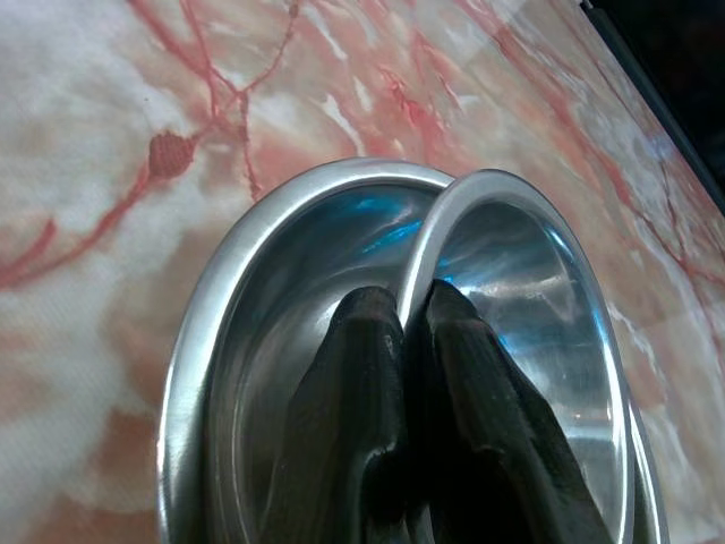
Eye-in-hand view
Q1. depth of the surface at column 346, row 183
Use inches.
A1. 5.3

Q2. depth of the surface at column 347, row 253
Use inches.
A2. 6.1

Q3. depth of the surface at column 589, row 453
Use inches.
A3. 6.0

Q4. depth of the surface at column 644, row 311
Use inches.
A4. 14.1

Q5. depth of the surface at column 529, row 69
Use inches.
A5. 17.1

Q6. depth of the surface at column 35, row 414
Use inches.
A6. 4.1

